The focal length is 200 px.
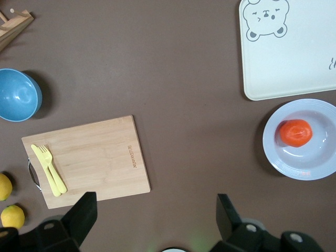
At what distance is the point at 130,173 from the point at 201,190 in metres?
0.221

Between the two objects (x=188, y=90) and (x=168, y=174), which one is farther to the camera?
(x=168, y=174)

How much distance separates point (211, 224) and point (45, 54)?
0.703m

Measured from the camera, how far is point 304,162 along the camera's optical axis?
0.589 metres

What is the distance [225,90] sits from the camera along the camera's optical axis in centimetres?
56.0

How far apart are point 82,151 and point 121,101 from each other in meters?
0.186

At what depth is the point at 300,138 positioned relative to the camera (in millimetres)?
532

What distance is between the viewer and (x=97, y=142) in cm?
58.1

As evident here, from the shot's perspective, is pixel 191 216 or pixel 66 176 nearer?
pixel 66 176

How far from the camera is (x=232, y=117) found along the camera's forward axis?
0.577 metres

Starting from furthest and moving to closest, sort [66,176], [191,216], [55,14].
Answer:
1. [191,216]
2. [66,176]
3. [55,14]

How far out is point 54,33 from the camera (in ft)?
1.746

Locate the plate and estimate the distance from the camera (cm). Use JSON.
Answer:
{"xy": [315, 157], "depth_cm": 58.8}

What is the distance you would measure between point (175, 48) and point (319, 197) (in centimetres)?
62.7

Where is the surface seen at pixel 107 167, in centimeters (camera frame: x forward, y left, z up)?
(59.7, 18.2, -11.6)

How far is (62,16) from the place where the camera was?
523 mm

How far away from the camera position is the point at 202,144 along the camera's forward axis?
59.3 centimetres

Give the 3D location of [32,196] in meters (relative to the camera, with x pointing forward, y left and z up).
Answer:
(0.637, 0.434, -0.214)
